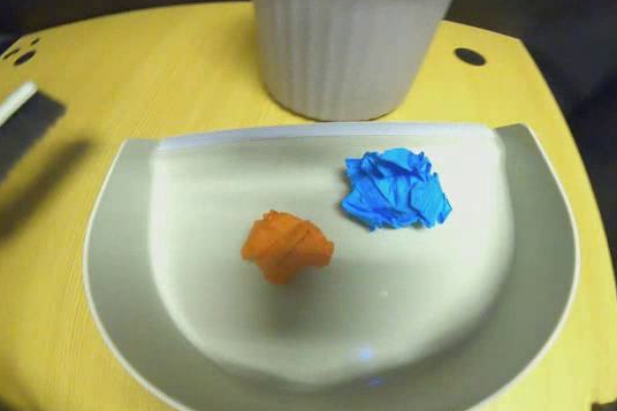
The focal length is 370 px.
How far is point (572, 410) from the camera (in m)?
0.259
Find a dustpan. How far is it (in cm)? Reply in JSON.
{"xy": [333, 348], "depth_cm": 16.1}
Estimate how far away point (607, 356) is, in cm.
28.3
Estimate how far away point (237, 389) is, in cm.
14.1
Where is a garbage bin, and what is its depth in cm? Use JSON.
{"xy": [350, 20], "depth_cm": 23.7}
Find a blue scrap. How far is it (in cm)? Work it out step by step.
Location: (397, 189)
Edge pixels: (349, 190), (442, 186)
Span in pixels = sqrt((442 - 349)**2 + (190 - 186)**2) = 93 px
Real span ~ 4.7 cm
Distance = focal length * real span / span in pixels = 370 * 4.7 / 93 = 18.7 cm
